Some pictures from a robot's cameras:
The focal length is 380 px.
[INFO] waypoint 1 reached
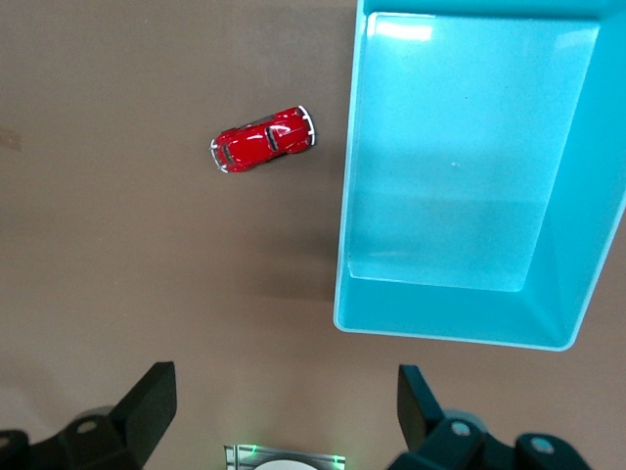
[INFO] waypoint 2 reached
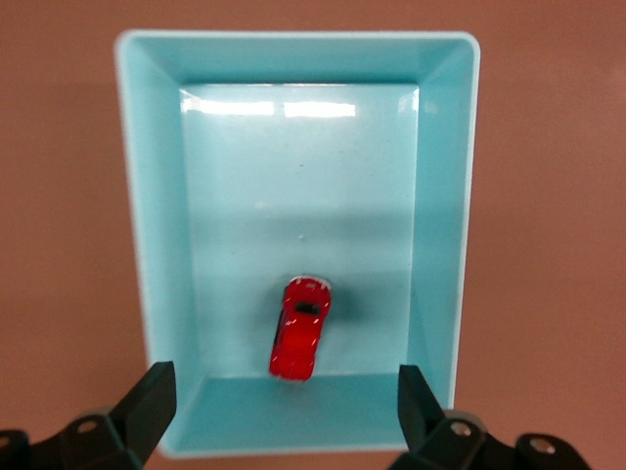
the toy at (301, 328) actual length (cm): 10
